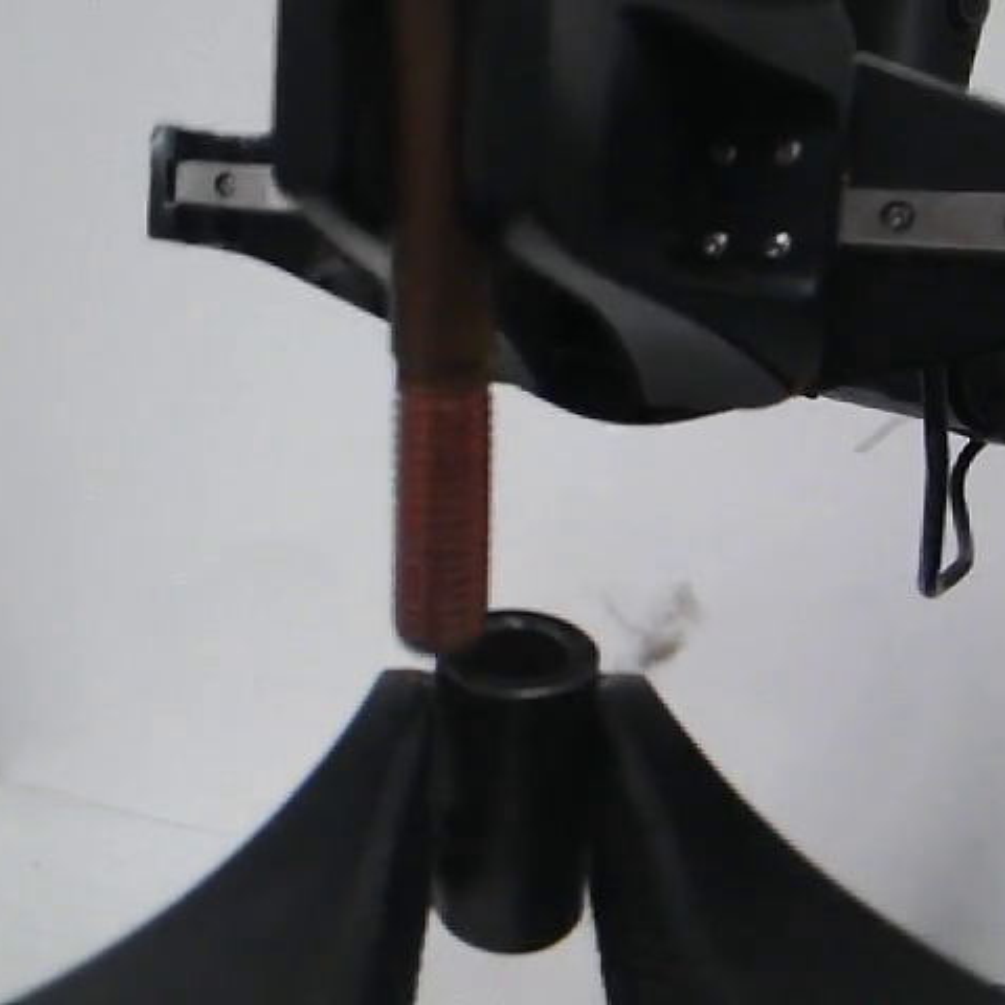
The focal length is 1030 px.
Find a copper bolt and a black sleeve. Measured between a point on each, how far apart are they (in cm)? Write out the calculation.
Copper bolt: pixel (442, 526), depth ~ 8.9 cm
Black sleeve: pixel (514, 805), depth ~ 10.3 cm
Offset across the image ~ 2.9 cm
Depth offset = 10.3 - 8.9 = 1.4 cm
Straight-line distance = sqrt(offset across the image**2 + depth offset**2) = sqrt(2.9**2 + 1.4**2) = 3.2 cm
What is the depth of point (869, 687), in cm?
65.6
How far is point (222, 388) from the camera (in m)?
0.711
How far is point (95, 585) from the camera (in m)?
0.770
